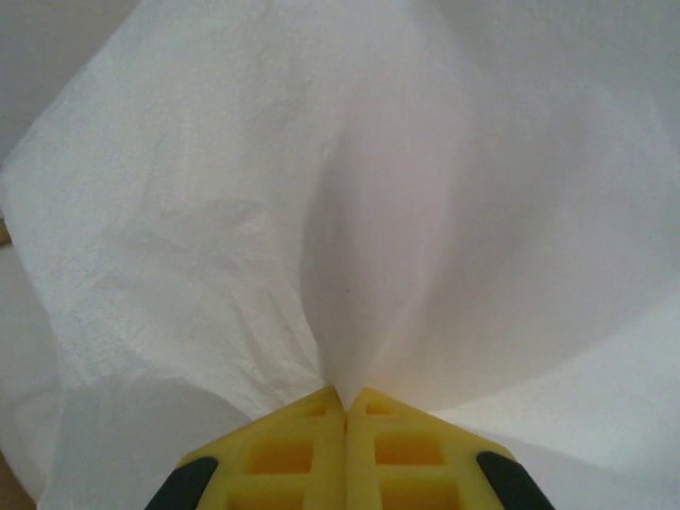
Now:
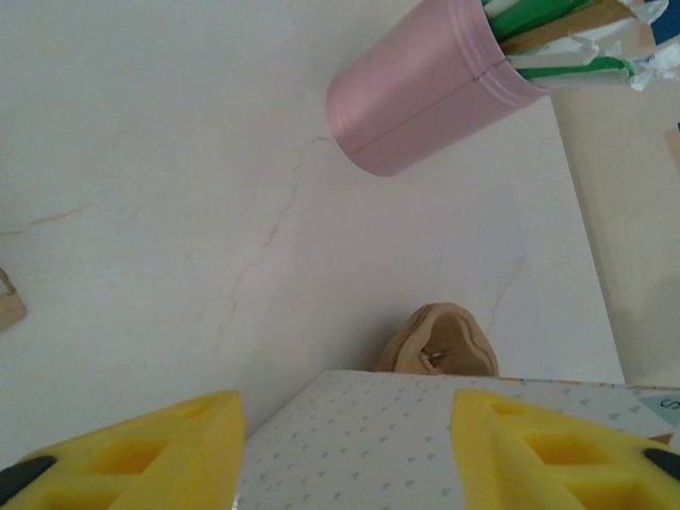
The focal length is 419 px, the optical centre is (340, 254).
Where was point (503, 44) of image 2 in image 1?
out of view
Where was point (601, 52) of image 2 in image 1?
out of view
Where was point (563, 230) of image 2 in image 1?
out of view
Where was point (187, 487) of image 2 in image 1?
on the gripper
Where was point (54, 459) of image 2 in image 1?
on the gripper
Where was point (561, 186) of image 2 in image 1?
out of view
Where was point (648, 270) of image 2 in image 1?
out of view
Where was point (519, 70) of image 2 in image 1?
out of view
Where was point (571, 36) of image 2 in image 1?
out of view
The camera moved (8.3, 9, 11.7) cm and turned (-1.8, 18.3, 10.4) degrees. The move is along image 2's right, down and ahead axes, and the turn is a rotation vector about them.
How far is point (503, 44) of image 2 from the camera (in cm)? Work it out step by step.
Same point in image 1: out of view, so can't triangulate
Depth by eye ≈ 24.8 cm
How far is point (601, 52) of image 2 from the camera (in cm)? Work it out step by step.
Same point in image 1: out of view, so can't triangulate
Depth by eye ≈ 21.9 cm
